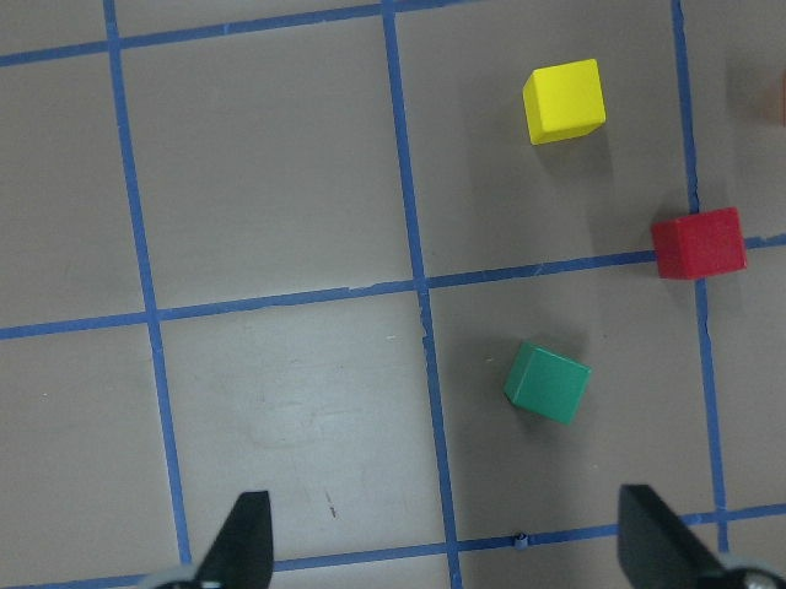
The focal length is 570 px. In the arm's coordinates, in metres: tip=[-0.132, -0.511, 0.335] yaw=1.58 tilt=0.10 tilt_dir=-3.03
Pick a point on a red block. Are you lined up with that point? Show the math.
Red block: at (696, 246)
Spot straight below the gripper: (418, 357)
Error right in the picture: about 0.218 m
Error up in the picture: about 0.090 m
Picture right, in the arm's axes = (cos(yaw), sin(yaw)) = (cos(1.58), sin(1.58)) = (-0.009, 1.000)
Picture up, in the arm's axes = (-sin(yaw), cos(yaw)) = (-1.000, -0.009)
Move = error right * picture right + error up * picture up = 0.218 * (-0.009, 1.000) + 0.090 * (-1.000, -0.009) = (-0.092, 0.217) m
New position = tip + move = (-0.132, -0.511) + (-0.092, 0.217) = (-0.224, -0.294) m
Distance to move = sqrt((-0.092)^2 + 0.217^2) = 0.236 m
Lined up (within 0.02 m)? 0.236 >= 0.02, so no
